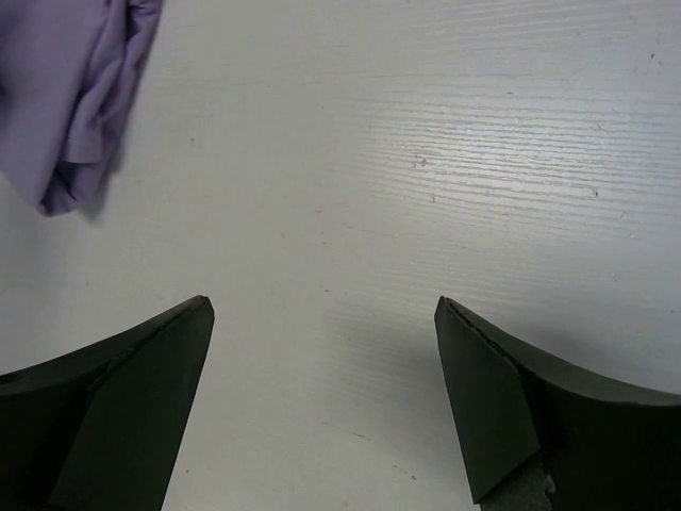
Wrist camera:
does pixel (152, 261) exceed 0.18 m in distance from the camera
(Y/N) Y.
Estimate how far pixel (152, 261) lies from pixel (94, 461) in the physical scene. Give it in m. Approx. 0.300 m.
which of pixel (94, 461) and pixel (280, 435) does the camera see from farther away Pixel (280, 435).
Along the viewing direction, how far away is pixel (113, 25), in m? Approx. 0.320 m.
Does pixel (466, 396) lie farther from the camera than pixel (383, 217)? (Y/N) N.
how far away is pixel (113, 25) from pixel (280, 435)
Give it in m. Approx. 0.338 m.
I need to know: is pixel (322, 481) over 0.5 m from the camera? (Y/N) N.
